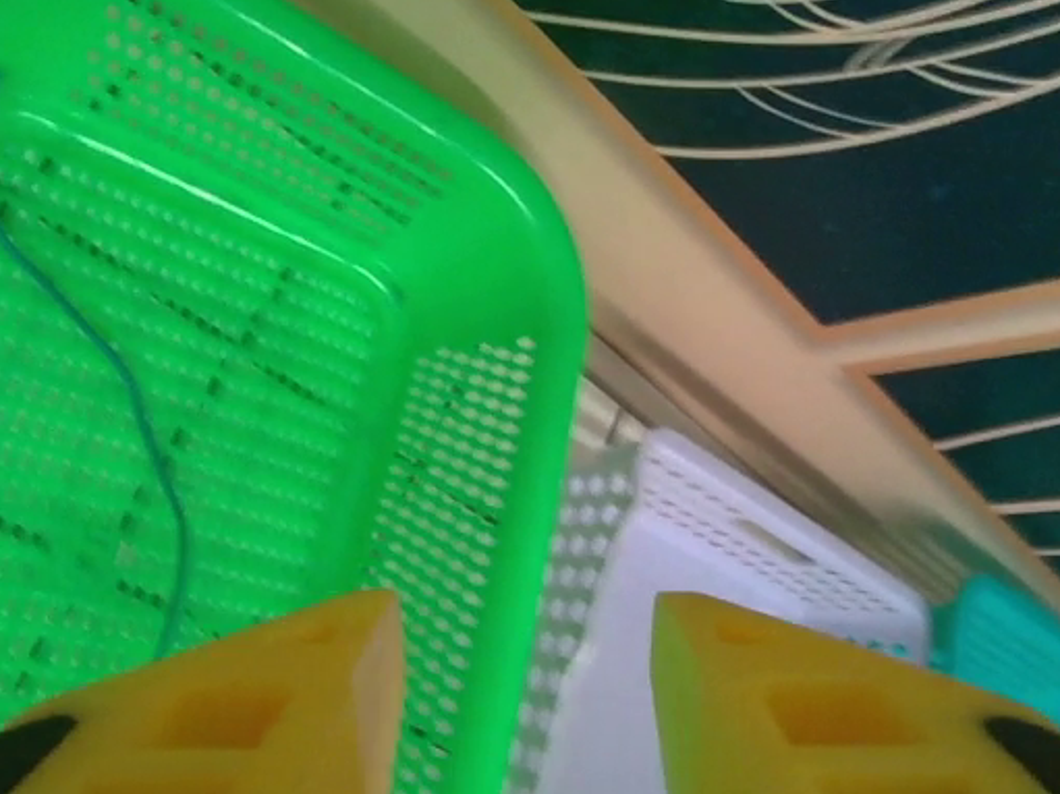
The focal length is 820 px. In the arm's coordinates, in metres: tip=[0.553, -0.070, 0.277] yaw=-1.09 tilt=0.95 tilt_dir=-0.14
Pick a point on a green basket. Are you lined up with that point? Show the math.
Green basket: pixel (332, 278)
Going straight down, the gripper lands at: (63, 572)
Gap right in the image ~ 0.093 m
Gap up in the image ~ 0.126 m
Image right, in the arm's axes = (cos(yaw), sin(yaw)) = (cos(-1.09), sin(-1.09)) = (0.462, -0.887)
Image up, in the arm's axes = (-sin(yaw), cos(yaw)) = (0.887, 0.462)
Move = gap right * image right + gap up * image up = 0.093 * (0.462, -0.887) + 0.126 * (0.887, 0.462) = (0.155, -0.024) m
New position = tip + move = (0.553, -0.070) + (0.155, -0.024) = (0.708, -0.094) m
Length of the move = sqrt(0.155**2 + (-0.024)**2) = 0.157 m
Lined up (within 0.02 m)? 0.157 >= 0.02, so no
